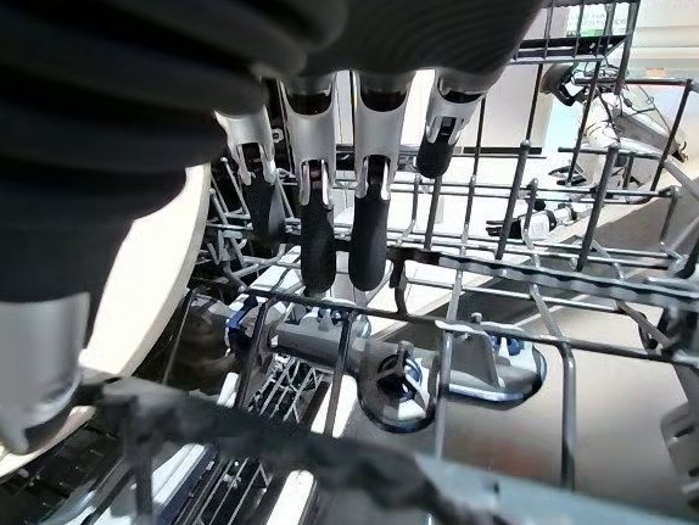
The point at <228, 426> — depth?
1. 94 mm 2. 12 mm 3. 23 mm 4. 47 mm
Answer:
1
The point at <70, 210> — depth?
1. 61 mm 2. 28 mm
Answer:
1
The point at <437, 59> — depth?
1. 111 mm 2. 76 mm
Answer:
2
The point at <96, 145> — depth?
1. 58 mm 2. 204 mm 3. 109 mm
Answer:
1
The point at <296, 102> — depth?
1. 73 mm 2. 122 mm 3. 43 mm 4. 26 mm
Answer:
2
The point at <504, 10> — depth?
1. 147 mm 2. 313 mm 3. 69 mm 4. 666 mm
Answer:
3
